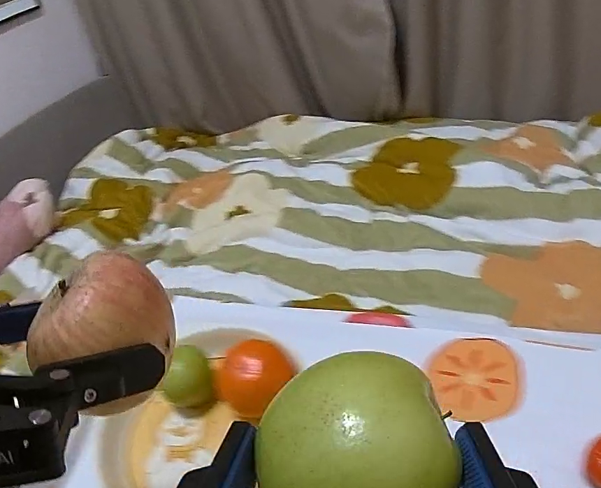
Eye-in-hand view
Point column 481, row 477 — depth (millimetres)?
81 millimetres
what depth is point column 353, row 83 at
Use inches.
46.2 inches
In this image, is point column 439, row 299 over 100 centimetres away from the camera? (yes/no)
No
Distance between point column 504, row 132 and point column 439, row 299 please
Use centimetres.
67.8 centimetres
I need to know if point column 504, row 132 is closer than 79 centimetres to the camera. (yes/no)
No
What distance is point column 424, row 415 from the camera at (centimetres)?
9.3 centimetres
